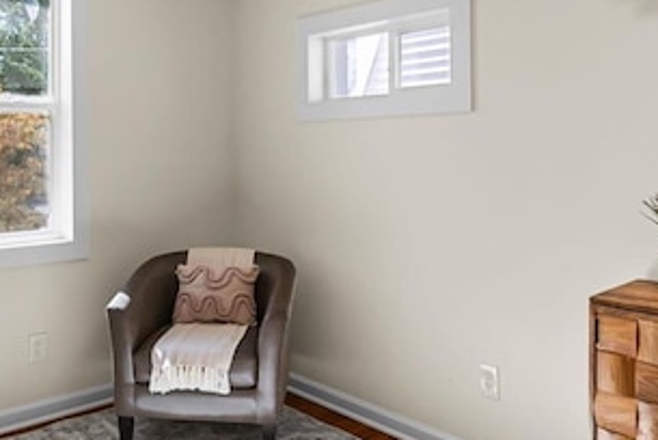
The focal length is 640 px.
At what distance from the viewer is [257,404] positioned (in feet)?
8.84

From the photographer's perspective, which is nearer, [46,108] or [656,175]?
[656,175]

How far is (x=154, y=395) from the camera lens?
2683 millimetres

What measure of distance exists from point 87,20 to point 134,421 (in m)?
1.91

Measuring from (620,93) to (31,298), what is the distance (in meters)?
2.61

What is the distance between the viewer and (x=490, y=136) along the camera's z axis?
104 inches

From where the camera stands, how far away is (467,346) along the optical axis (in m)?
2.81

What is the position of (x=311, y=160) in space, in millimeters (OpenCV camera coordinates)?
(-103, -313, 3310)

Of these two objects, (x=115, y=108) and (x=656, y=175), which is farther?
(x=115, y=108)

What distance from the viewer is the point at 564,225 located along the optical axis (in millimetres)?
2479

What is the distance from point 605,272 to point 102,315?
7.48 feet

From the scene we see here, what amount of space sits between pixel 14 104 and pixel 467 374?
2.36 meters

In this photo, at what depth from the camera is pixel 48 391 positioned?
3.05 metres

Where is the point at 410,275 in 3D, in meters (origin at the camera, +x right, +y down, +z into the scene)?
(0.34, 0.23, 2.96)

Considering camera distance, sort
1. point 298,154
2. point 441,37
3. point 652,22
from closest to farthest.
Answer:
point 652,22
point 441,37
point 298,154

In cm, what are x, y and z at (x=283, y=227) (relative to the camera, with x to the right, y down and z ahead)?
(-26, 3, 349)

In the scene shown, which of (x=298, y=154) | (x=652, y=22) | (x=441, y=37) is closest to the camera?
(x=652, y=22)

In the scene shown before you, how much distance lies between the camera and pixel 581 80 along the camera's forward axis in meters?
2.38

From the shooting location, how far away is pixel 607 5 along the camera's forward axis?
7.49 ft

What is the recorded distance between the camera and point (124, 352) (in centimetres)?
268

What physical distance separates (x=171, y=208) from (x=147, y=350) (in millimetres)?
963

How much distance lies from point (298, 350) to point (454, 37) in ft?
5.91

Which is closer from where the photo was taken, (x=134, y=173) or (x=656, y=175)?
(x=656, y=175)
